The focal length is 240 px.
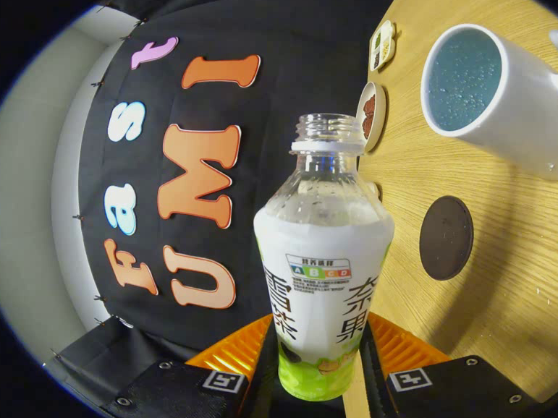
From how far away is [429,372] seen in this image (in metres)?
0.05

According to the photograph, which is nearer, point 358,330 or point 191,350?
point 358,330

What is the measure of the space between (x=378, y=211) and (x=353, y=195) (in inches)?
0.47

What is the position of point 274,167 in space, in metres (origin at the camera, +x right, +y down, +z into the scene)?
(-0.014, -0.133, 0.655)

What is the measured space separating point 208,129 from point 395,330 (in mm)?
730

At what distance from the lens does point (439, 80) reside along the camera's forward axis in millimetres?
101

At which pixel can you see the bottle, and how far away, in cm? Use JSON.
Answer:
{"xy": [323, 267], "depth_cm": 7.8}

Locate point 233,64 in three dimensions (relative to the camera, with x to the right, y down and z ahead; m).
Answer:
(-0.176, -0.547, 0.637)

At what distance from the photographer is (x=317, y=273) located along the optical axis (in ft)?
0.26

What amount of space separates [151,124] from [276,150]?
493 millimetres

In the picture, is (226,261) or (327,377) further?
(226,261)

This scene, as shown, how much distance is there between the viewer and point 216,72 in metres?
0.65

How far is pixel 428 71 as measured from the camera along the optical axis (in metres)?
0.10

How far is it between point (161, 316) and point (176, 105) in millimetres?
953

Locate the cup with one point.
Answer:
(506, 96)

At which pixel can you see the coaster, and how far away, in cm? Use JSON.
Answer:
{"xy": [446, 237], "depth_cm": 21.0}

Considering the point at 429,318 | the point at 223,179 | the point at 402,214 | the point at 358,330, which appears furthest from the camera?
the point at 223,179

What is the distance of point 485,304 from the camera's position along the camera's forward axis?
0.436 ft

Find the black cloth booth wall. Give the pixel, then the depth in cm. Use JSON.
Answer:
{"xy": [285, 43], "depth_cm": 60.0}

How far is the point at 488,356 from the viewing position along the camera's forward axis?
0.336 feet

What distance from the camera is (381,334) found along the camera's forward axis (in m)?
0.10
